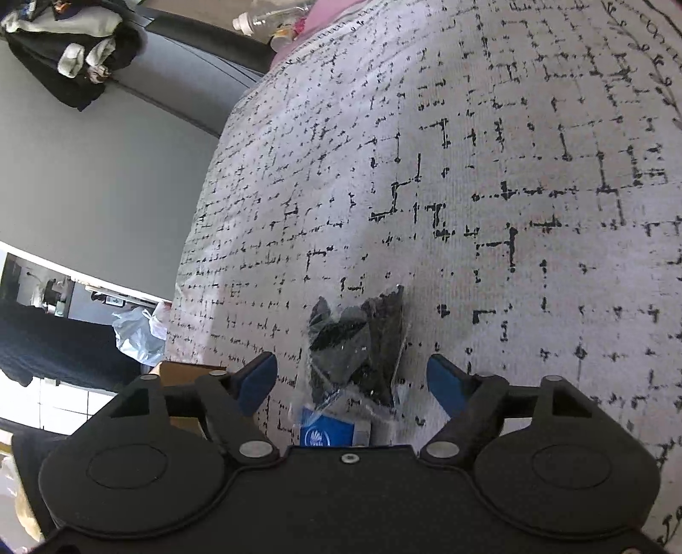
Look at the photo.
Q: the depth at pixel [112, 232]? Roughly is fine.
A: 44 inches
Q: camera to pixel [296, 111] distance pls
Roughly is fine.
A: 15 inches
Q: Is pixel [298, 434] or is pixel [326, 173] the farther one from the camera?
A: pixel [326, 173]
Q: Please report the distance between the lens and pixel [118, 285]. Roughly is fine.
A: 45 inches
